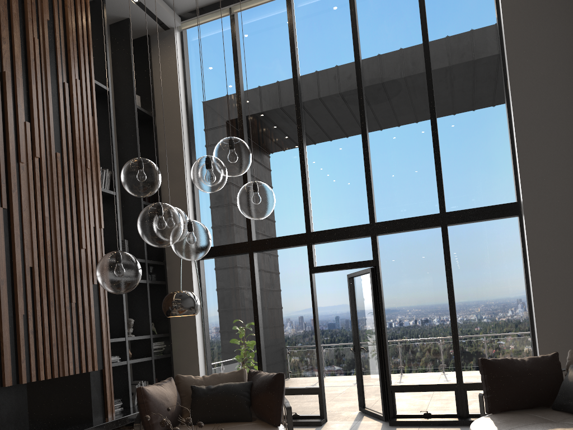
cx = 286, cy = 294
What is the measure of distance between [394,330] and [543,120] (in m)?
2.90

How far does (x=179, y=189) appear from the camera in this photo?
7040 mm

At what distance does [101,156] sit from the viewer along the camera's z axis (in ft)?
20.7

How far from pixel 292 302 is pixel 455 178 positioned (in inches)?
102

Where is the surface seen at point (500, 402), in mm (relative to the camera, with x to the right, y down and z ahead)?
(1912, 965, 4375)

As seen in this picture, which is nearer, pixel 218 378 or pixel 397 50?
pixel 218 378

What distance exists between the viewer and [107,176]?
20.2 ft

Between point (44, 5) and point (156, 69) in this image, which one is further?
point (156, 69)

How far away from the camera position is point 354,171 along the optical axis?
642 cm

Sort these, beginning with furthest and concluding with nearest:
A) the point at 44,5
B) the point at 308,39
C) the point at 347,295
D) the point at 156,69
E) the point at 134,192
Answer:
the point at 347,295, the point at 156,69, the point at 308,39, the point at 44,5, the point at 134,192

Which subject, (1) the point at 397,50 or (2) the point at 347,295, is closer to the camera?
(1) the point at 397,50

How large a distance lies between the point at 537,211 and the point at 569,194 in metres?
0.35

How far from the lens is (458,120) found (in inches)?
235

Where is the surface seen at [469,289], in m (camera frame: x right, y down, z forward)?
(2.20, -0.06, 5.90)

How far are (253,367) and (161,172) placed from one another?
10.2 ft

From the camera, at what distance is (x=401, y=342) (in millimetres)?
6163

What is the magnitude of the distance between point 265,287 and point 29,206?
3.12 metres

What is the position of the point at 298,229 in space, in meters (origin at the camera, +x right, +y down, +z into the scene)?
(0.16, -0.88, 6.67)

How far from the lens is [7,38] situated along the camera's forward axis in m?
4.69

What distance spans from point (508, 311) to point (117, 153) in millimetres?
5522

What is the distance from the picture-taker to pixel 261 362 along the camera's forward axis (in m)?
6.72

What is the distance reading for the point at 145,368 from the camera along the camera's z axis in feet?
21.7

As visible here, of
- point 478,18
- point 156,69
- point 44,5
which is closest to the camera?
point 44,5
